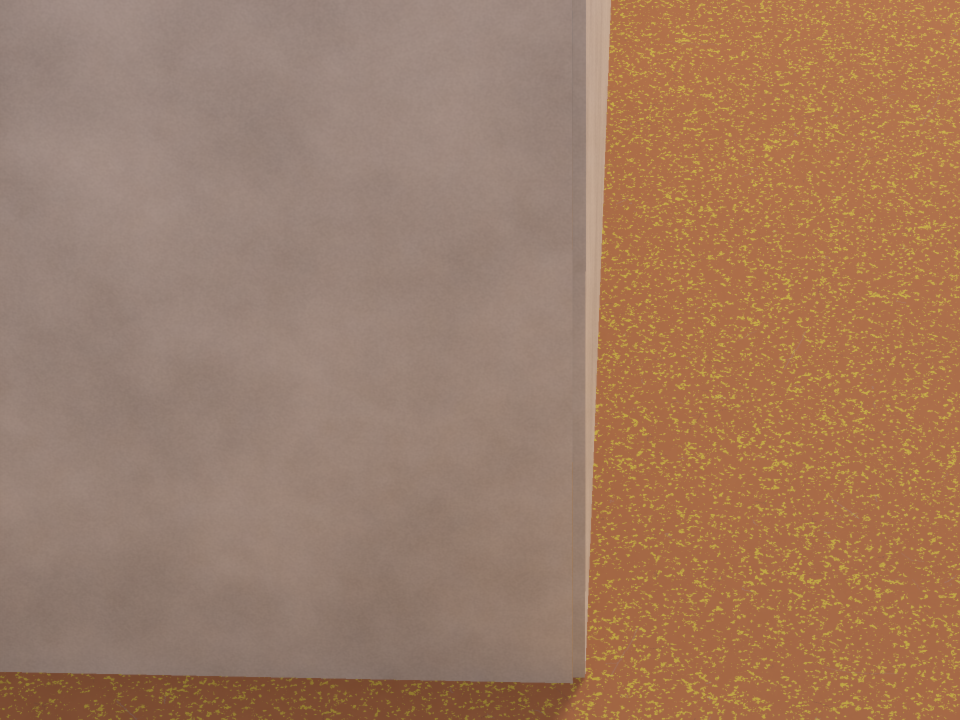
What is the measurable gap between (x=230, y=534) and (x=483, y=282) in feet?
0.370

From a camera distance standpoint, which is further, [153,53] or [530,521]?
[530,521]

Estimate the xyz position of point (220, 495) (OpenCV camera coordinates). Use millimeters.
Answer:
(-72, 38, 951)

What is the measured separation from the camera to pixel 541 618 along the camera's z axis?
971mm

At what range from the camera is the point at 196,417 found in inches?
36.85

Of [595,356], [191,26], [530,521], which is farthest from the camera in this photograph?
[595,356]

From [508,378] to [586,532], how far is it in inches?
2.77

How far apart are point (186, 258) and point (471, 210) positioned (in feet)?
0.255

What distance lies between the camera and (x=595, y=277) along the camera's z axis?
105.8 centimetres

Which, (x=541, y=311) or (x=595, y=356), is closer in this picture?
(x=541, y=311)

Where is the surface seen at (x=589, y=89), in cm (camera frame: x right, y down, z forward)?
(2.9, -7.3, 91.8)

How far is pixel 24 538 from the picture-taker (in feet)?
3.161

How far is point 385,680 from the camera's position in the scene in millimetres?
986

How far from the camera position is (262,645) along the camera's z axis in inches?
38.65

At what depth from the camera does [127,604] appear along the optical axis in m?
0.975

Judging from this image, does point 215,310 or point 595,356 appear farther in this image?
point 595,356

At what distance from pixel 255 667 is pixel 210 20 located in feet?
0.700

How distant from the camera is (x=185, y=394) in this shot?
0.932m

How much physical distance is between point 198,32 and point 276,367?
105 mm

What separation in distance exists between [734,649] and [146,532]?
175 millimetres

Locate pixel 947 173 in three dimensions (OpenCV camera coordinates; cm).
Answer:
(16.5, -6.6, 120.6)

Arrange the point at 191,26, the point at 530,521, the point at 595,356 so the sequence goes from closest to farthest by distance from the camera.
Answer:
the point at 191,26, the point at 530,521, the point at 595,356

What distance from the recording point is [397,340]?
0.918m
